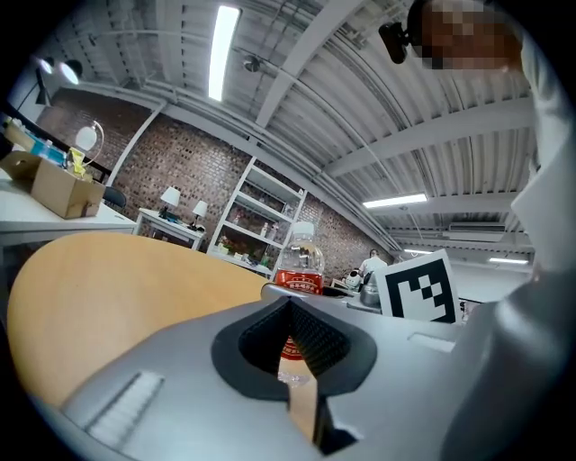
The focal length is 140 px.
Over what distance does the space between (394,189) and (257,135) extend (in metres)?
2.952

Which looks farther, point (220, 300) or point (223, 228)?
point (223, 228)

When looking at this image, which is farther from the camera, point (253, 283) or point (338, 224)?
point (338, 224)

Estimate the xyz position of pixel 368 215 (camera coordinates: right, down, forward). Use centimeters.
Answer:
(213.3, -33.5, 321.6)

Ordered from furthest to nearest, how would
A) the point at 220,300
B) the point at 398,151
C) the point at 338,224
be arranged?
the point at 338,224 > the point at 398,151 > the point at 220,300

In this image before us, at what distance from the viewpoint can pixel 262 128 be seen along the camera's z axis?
1910mm

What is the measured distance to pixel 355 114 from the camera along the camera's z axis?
1456mm

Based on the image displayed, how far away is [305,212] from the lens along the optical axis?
2.941 m

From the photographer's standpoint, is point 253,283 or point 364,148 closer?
point 253,283

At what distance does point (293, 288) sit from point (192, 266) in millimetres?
582

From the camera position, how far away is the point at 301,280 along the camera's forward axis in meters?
0.162

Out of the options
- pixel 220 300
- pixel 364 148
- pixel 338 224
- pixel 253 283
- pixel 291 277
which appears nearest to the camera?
pixel 291 277

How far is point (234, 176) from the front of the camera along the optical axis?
227.7 centimetres

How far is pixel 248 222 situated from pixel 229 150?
55.27 inches

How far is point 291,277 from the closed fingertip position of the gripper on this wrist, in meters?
0.057

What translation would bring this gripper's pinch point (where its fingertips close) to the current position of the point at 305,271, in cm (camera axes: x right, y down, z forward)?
(1.7, 0.1, 5.9)

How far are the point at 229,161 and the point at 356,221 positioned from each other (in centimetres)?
355.4

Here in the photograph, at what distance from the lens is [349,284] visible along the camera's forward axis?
2.814 metres

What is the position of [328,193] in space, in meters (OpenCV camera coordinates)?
(1.047, -0.870, 3.206)

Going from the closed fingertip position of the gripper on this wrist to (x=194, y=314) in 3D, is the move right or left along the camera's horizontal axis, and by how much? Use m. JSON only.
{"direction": "left", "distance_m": 0.222}

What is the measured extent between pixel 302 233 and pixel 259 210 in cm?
207.5

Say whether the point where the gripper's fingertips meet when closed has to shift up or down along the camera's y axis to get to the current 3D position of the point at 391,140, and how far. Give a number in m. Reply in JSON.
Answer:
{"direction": "up", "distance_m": 1.277}

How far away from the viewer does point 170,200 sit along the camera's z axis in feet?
4.067

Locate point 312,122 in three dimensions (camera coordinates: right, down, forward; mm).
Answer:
(432, -1737, 1869)

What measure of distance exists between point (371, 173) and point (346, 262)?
2.391 metres

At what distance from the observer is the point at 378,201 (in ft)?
7.223

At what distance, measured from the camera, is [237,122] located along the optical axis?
1.881 meters
